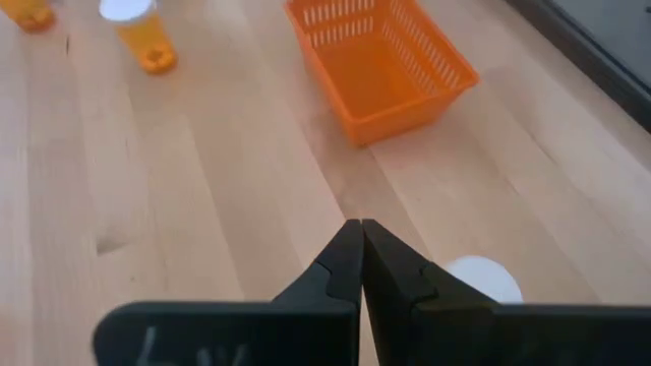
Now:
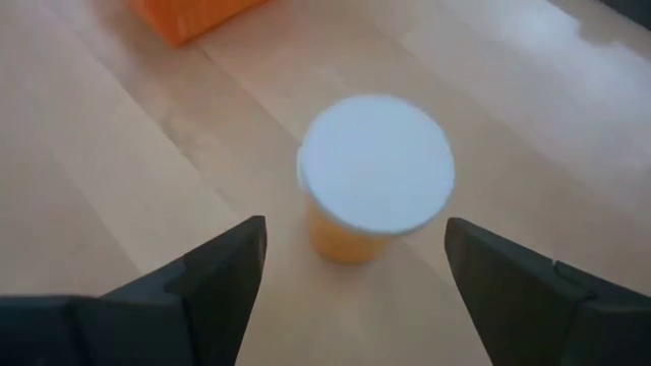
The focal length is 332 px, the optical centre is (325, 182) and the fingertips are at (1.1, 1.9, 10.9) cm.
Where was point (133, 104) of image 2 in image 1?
[323, 180]
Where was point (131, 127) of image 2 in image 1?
[319, 195]
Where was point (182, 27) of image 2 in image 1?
[364, 136]
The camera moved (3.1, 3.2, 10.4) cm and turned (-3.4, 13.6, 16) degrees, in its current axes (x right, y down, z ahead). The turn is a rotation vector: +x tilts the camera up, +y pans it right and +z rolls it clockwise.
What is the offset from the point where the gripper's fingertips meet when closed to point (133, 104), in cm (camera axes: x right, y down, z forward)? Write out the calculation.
In image 1: (323, 180)
Lens distortion: small
Without the rotation = (323, 180) rotated by (3.4, -13.6, -16) degrees = (240, 172)
Shift in x = 240 - 133 = 107 px
Pixels from centre = 240 - 325 = -85 px
Depth = (focal length * move right - pixels from centre * move ahead) / shift = (332 * 3.1 - (-85) * 10.4) / 107 = (1029.2 - (-884)) / 107 = 1913.2 / 107 = 17.9 cm
Right of the camera = (x - centre x) * depth / focal length = (133 - 325) * 17.9 / 332 = -10.4 cm
Down from the camera = (y - centre y) * depth / focal length = (104 - 182) * 17.9 / 332 = -4.2 cm
Offset = (right, down, depth) - fingertips = (-10.4, -4.2, 17.9) - (1.1, 1.9, 10.9) = (-11.5, -6.1, 7.0) cm
Between the fingers? no
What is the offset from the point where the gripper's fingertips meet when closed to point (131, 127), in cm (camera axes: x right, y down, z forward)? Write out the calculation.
In image 1: (319, 195)
Lens distortion: small
Without the rotation = (319, 195) rotated by (3.4, -13.6, -16) degrees = (241, 188)
Shift in x = 241 - 131 = 110 px
Pixels from centre = 241 - 325 = -84 px
Depth = (focal length * move right - pixels from centre * move ahead) / shift = (332 * 3.1 - (-84) * 10.4) / 110 = (1029.2 - (-873.6)) / 110 = 1902.8 / 110 = 17.3 cm
Right of the camera = (x - centre x) * depth / focal length = (131 - 325) * 17.3 / 332 = -10.1 cm
Down from the camera = (y - centre y) * depth / focal length = (127 - 182) * 17.3 / 332 = -2.9 cm
Offset = (right, down, depth) - fingertips = (-10.1, -2.9, 17.3) - (1.1, 1.9, 10.9) = (-11.2, -4.8, 6.4) cm
Between the fingers? no
